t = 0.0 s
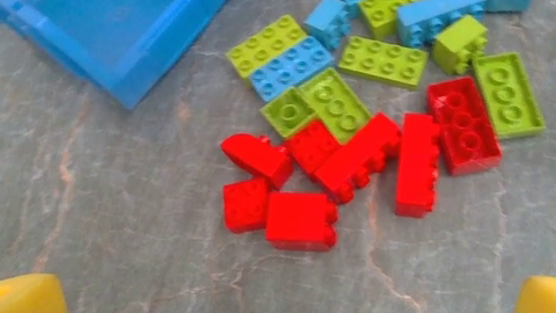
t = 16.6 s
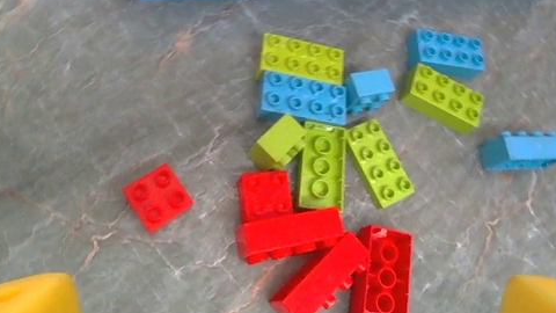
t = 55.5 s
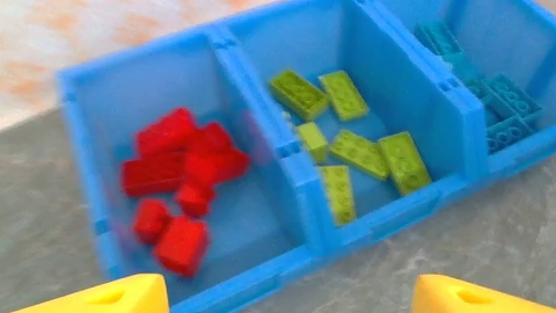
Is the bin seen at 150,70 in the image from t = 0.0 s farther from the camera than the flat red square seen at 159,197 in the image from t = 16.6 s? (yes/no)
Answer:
yes
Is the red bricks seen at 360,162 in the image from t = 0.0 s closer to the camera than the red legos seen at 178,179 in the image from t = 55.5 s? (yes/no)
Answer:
yes
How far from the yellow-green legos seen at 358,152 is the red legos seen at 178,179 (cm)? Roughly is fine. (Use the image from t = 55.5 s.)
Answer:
around 18 cm
